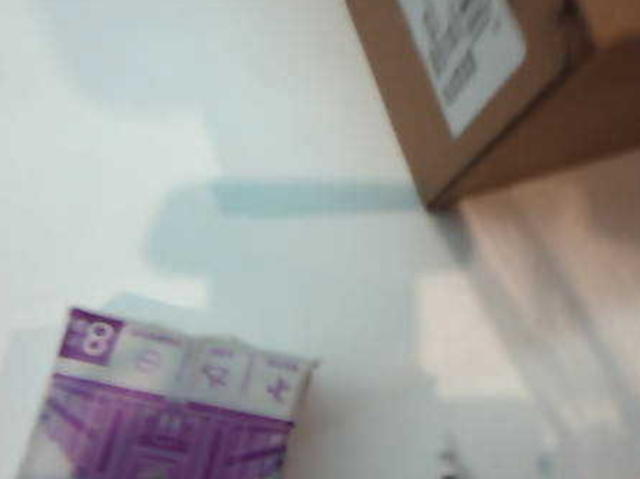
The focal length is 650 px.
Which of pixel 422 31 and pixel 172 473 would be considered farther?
pixel 422 31

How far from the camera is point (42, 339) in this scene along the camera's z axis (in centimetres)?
16.8

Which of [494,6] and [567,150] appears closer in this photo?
[494,6]

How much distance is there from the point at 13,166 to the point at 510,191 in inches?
5.47

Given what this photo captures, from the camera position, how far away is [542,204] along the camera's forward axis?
19.7cm

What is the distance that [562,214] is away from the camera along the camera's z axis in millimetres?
197

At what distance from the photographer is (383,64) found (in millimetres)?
187

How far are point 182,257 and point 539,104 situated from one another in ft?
0.329

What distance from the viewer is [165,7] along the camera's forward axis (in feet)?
0.646

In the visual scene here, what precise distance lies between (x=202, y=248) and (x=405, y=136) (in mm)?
65

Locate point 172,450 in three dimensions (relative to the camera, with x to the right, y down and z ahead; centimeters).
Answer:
(-2.9, 4.2, 13.3)

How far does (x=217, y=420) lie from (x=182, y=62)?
107 mm

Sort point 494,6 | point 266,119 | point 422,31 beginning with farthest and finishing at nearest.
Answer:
point 266,119 > point 422,31 > point 494,6

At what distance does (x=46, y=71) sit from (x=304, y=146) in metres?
0.073

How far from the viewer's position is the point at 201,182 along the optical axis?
184mm

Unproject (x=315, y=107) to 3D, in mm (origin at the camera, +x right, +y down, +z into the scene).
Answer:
(-1, -39, 195)

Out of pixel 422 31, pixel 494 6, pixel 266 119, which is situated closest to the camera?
pixel 494 6

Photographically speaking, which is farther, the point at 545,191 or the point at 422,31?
the point at 545,191

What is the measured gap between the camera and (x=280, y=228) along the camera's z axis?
0.184 m

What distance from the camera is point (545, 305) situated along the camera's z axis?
18.9 centimetres

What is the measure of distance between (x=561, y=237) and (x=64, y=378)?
0.462 ft

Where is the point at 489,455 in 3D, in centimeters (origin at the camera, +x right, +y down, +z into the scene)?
(4.6, 5.8, 17.5)

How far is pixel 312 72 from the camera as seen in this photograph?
198mm
